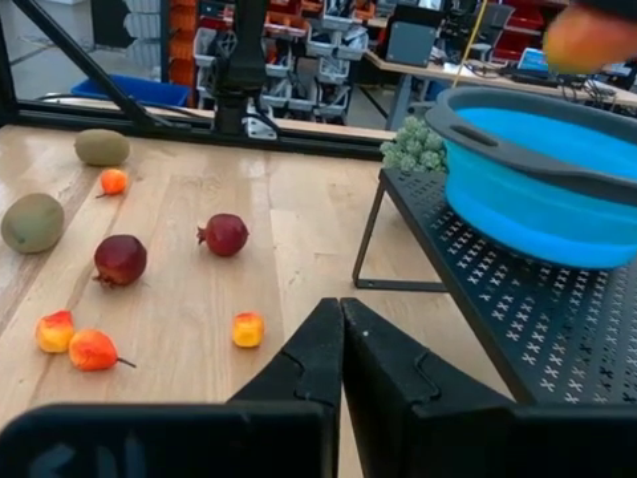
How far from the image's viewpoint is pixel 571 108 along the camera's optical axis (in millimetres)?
390

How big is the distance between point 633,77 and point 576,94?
3323 millimetres

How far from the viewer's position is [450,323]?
45.5 cm

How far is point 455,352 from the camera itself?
42.0cm

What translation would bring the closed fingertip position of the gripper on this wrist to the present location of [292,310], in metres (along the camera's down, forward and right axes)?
(0.051, 0.316, -0.031)

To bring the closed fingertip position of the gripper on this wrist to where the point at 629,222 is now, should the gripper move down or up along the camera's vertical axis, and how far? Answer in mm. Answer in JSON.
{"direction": "up", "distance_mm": 29}

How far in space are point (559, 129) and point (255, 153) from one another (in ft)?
1.56

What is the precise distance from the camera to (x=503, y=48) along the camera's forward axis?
159.26 inches

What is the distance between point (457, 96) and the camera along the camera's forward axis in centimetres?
35.0

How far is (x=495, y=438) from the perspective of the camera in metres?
0.04

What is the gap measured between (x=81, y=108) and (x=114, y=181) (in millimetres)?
291

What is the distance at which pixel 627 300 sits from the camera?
0.29 meters

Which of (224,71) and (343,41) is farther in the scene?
(343,41)

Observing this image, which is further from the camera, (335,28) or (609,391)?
(335,28)

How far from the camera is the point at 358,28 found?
2214 mm

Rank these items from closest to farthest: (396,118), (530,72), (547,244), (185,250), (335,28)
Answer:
1. (547,244)
2. (185,250)
3. (335,28)
4. (530,72)
5. (396,118)

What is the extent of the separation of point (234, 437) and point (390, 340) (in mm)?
49

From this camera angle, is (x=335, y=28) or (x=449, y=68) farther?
(x=449, y=68)

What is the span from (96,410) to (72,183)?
606 mm

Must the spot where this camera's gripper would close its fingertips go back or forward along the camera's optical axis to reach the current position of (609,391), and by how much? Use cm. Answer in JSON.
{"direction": "forward", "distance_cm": 10.6}

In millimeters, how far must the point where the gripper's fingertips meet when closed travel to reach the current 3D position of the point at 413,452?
54

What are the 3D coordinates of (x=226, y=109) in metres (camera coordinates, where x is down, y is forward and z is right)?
(-0.219, 0.719, -0.157)

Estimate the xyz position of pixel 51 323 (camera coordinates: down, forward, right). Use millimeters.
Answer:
(66, 325, -211)

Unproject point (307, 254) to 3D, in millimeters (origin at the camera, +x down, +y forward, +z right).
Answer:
(18, 514, -14)

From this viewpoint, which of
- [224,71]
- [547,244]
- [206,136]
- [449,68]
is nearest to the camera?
[547,244]

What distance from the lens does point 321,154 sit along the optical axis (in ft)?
2.56

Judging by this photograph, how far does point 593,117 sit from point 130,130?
2.125 feet
